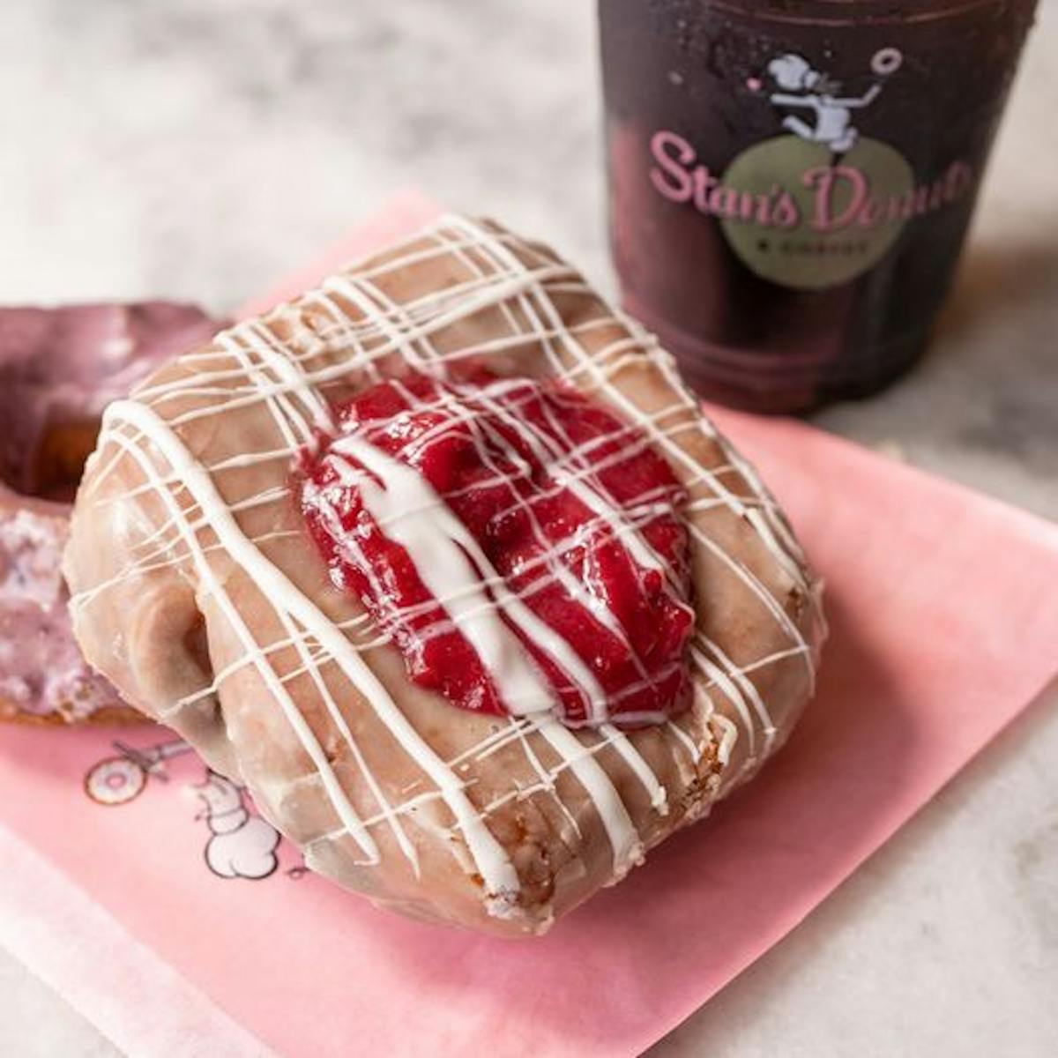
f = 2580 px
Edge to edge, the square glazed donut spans 10.7 centimeters.
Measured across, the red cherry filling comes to 6.2 centimeters.
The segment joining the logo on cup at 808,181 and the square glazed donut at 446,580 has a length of 10.0 centimeters.
